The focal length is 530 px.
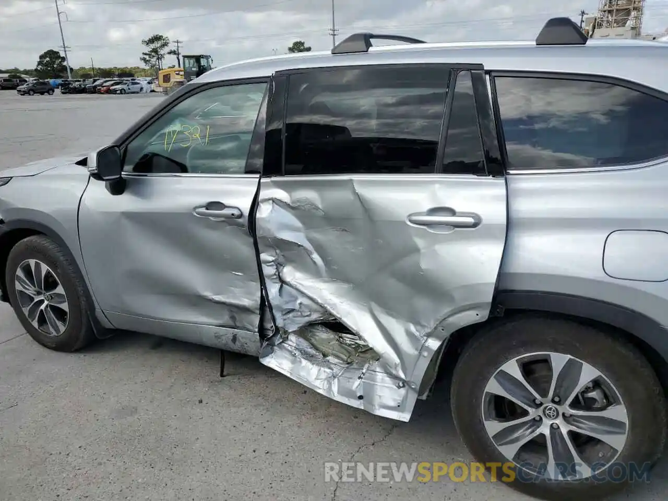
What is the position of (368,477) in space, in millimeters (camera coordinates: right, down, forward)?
(169, 1104, 2572)

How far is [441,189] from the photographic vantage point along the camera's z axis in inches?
92.7

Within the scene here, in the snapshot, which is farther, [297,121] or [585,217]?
[297,121]

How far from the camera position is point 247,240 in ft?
9.26

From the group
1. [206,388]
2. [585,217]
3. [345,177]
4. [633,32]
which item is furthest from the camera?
[633,32]

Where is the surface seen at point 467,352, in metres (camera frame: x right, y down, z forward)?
(0.60, 0.46, 2.38)

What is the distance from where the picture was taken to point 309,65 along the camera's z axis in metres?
2.78

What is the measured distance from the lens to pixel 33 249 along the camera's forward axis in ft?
11.7

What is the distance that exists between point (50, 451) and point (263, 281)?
4.69ft

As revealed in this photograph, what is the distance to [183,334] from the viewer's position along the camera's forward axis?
324cm

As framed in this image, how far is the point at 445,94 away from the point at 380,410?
4.99ft

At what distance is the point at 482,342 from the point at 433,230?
0.54 meters

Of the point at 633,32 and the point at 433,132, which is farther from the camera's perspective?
the point at 633,32

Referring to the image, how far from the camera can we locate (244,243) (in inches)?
112

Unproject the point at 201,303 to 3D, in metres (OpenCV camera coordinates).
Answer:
(-0.77, 0.31, 3.08)

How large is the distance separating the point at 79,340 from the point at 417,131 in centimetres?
273

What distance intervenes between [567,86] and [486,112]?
1.12ft

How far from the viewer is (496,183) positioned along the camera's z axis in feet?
7.45

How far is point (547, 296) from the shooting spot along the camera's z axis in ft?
7.05

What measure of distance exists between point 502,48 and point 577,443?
5.88ft

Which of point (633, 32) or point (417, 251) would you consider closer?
point (417, 251)

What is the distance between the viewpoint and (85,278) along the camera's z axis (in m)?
3.43

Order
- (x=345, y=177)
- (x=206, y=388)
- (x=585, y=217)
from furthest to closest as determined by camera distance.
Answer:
(x=206, y=388)
(x=345, y=177)
(x=585, y=217)
